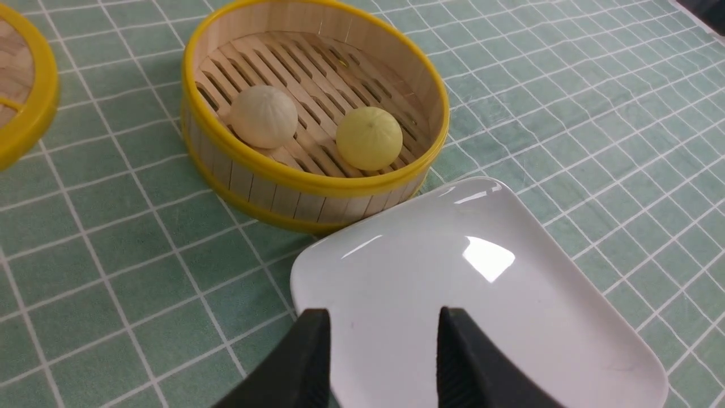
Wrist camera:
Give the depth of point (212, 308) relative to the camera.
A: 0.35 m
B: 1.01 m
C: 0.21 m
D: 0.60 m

A

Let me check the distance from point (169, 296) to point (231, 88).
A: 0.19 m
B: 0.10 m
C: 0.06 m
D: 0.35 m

A

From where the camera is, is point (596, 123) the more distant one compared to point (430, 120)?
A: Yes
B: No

A

